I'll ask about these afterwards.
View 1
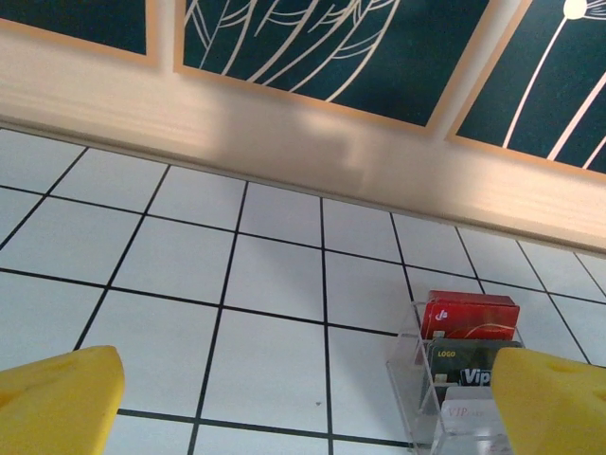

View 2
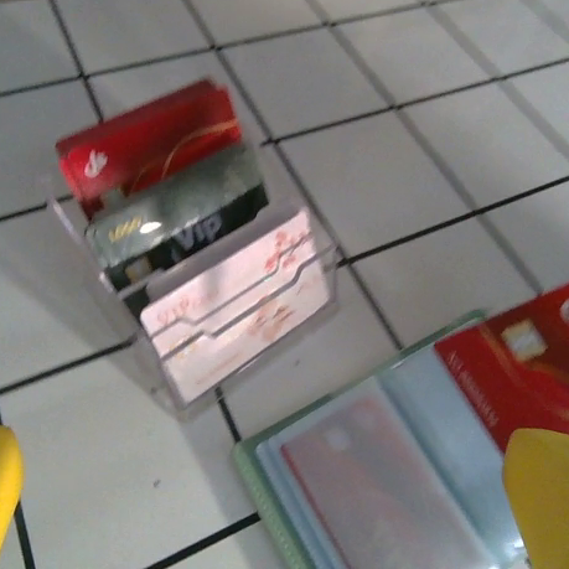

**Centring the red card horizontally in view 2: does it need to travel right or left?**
left

